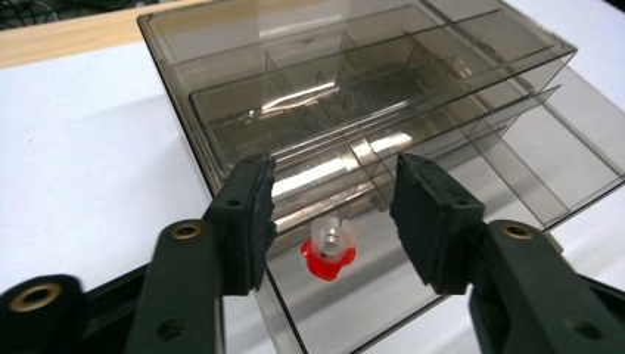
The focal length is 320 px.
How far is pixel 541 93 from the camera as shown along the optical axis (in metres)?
0.198

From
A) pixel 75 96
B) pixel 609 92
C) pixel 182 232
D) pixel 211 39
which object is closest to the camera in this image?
pixel 182 232

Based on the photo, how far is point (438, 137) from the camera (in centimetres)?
17.4

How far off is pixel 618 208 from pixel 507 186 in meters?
0.096

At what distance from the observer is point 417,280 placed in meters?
0.216

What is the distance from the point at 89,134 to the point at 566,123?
13.76 inches

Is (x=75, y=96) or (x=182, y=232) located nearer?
(x=182, y=232)

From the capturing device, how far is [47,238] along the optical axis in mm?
210

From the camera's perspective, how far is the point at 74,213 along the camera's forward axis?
0.723 feet

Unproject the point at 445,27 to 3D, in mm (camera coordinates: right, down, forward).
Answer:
(91, -103, 218)

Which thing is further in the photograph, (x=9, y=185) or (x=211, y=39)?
(x=9, y=185)

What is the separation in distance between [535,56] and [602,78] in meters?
0.259

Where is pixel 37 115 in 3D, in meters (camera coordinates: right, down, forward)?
(-0.228, -0.051, 0.263)

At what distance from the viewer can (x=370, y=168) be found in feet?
0.546

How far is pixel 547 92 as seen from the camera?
201 mm

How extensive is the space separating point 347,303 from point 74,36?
0.390m

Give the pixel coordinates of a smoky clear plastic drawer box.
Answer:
(354, 95)

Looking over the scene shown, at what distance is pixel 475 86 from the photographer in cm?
16.9
